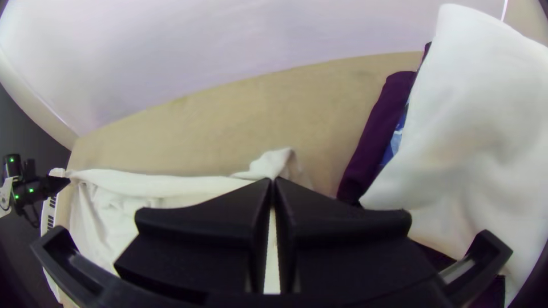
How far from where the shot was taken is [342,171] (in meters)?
0.191

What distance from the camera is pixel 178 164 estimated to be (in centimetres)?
24.9

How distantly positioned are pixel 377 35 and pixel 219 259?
461mm

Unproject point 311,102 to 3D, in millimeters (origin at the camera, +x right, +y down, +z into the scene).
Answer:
(47, -36, 246)

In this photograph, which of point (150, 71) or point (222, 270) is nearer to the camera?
point (222, 270)

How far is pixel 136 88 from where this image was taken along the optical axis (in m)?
0.456

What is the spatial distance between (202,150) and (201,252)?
9.04 inches

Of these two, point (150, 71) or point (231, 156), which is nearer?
point (231, 156)

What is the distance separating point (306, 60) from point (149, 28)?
36.0 cm

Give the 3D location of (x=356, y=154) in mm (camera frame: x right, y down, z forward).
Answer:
(66, 19, 149)

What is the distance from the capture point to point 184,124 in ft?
0.944

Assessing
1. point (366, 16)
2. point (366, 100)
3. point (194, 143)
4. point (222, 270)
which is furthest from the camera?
point (366, 16)

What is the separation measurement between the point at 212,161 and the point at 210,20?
10.82 inches

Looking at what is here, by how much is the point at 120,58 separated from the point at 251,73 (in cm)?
35.8

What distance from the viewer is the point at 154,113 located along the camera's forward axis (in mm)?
330

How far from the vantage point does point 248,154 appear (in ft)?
0.756

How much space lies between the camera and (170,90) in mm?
474

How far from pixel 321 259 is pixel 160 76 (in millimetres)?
529

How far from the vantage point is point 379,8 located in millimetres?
298

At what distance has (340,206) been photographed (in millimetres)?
56

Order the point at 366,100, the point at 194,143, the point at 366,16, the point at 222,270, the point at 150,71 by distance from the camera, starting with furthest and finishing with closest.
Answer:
the point at 150,71 → the point at 366,16 → the point at 194,143 → the point at 366,100 → the point at 222,270

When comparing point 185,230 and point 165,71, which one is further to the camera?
point 165,71

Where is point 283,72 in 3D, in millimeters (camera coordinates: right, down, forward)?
(13, -90, 291)
